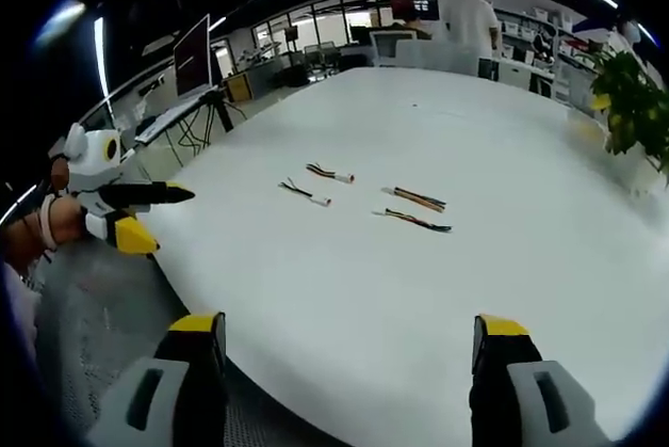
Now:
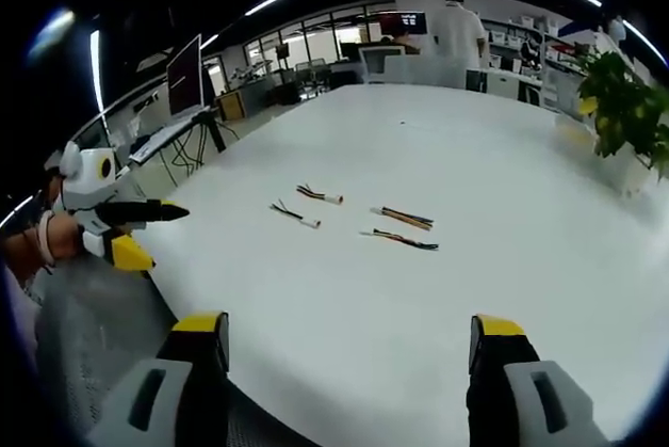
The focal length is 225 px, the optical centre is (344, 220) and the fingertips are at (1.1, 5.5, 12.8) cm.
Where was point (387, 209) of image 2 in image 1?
[399, 189]
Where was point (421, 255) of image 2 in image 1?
[433, 237]
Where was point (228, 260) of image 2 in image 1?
[234, 241]
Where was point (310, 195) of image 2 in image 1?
[320, 174]
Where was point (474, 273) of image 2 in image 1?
[485, 258]
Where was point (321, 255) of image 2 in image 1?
[331, 234]
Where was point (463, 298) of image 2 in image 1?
[473, 283]
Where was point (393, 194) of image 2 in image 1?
[405, 175]
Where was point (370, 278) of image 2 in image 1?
[381, 259]
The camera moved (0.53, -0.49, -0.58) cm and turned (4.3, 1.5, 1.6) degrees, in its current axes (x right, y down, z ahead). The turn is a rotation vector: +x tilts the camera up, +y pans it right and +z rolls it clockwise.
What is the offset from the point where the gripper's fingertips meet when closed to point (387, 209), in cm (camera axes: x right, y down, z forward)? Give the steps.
In image 1: (399, 189)
Lens distortion: small
Corrected for the turn = (399, 189) rotated by (-4.3, -1.5, -1.6) degrees = (392, 205)
Shift in x = 392 - 387 = 5 px, too small to triangulate
Depth ≈ 28.6 cm
Right of the camera = (x - centre x) * depth / focal length = (387 - 344) * 28.6 / 225 = 5.5 cm
Down from the camera = (y - centre y) * depth / focal length = (209 - 220) * 28.6 / 225 = -1.4 cm
Offset = (right, down, depth) - fingertips = (5.5, -1.4, 28.6) - (1.1, 5.5, 12.8) = (4.4, -6.9, 15.8) cm
Between the fingers? no
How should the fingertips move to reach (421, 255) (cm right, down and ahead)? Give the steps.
In image 1: (433, 237)
Lens distortion: small
Corrected for the turn = (433, 237) rotated by (-4.3, -1.5, -1.6) degrees = (428, 251)
Shift in x = 428 - 421 = 7 px, too small to triangulate
Depth ≈ 23.1 cm
Right of the camera ≈ 8.3 cm
Down from the camera ≈ 3.8 cm
Offset = (right, down, depth) - fingertips = (8.3, 3.8, 23.1) - (1.1, 5.5, 12.8) = (7.2, -1.7, 10.3) cm
Between the fingers? no
